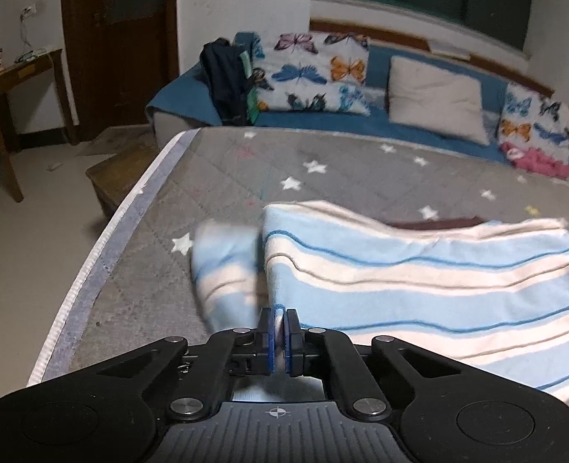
From where this photo was taken, how far away is pixel (158, 160)? Round it. Answer in a sentence.
=> I'd say 0.38 meters.
Who's closer to the camera, pixel (119, 107) or pixel (365, 75)? Answer in a sentence.
=> Pixel (365, 75) is closest.
How far apart are pixel (365, 75) and pixel (158, 160) in real space, point to point? Round it. Tell me briefly.
=> Approximately 1.52 meters.
What distance separates pixel (495, 224) from the camera? Round it. Tell me briefly.
=> 0.28 meters, roughly.
Looking at this photo, would you say pixel (498, 145) is nearer to the camera than pixel (497, 202)? True or false?
=> false
What's the camera's distance to pixel (428, 369)? Round it. Answer in a sentence.
=> I'd estimate 0.08 meters.
